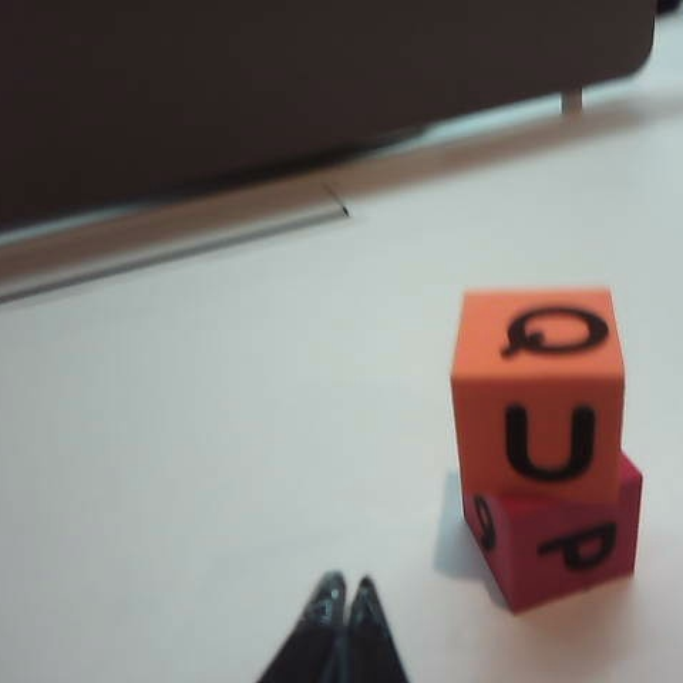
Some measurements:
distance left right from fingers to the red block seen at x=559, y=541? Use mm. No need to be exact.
right 61 mm

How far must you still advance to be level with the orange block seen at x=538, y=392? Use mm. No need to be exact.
101 mm

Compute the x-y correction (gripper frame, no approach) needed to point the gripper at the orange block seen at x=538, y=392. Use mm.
right 47 mm, down 30 mm

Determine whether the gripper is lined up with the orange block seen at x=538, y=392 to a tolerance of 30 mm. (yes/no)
no

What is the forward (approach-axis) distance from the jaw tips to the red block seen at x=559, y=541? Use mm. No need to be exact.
102 mm

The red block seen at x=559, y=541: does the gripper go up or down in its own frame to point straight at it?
down

